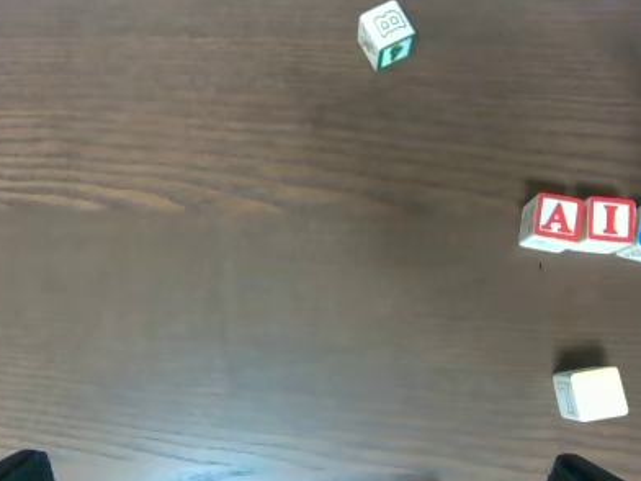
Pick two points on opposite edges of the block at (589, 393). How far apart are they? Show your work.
Actual span ≈ 3.2 cm
Edges: (585, 368), (594, 420)
Span in pixels = √((594 − 585)² + (420 − 368)²) = 53 px
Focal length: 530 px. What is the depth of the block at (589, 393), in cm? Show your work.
Distance = focal length × actual span / span in pixels = 530 × 3.2 / 53 = 32.0 cm
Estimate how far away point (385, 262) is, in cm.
37.8
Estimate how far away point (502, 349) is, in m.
0.36
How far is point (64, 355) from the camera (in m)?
0.38
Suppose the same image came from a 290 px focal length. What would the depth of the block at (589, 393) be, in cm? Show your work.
Distance = focal length × actual span / span in pixels = 290 × 3.2 / 53 = 17.5 cm
